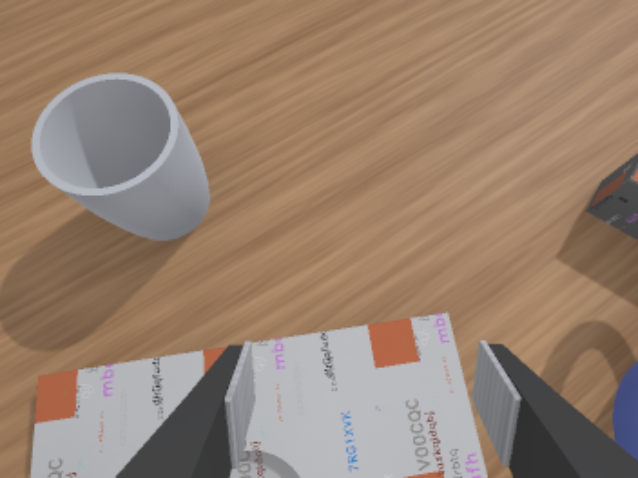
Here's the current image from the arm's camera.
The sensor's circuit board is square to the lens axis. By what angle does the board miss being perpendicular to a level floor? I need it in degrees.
approximately 70 degrees
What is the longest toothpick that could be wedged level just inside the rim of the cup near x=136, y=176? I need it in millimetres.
approximately 46 mm
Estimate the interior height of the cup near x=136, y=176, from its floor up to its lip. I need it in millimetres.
approximately 55 mm
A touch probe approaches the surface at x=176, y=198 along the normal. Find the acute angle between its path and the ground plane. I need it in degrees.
approximately 3 degrees
